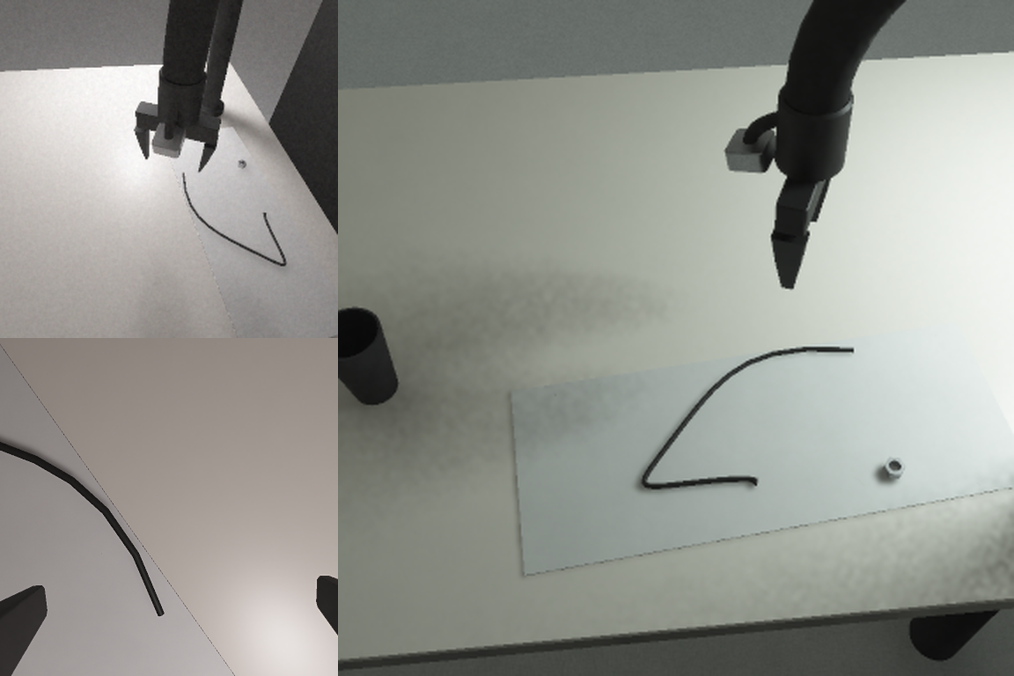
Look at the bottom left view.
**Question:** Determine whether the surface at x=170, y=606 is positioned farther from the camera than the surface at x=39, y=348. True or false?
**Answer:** True

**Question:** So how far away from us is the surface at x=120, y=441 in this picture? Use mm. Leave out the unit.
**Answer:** 226

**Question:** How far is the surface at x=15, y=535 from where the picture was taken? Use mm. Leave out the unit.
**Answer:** 241

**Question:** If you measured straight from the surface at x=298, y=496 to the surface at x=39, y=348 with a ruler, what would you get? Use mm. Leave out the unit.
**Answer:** 205

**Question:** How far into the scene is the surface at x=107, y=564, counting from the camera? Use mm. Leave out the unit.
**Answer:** 246

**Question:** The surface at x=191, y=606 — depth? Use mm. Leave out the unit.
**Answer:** 256

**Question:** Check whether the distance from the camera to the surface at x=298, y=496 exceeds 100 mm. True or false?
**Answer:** True

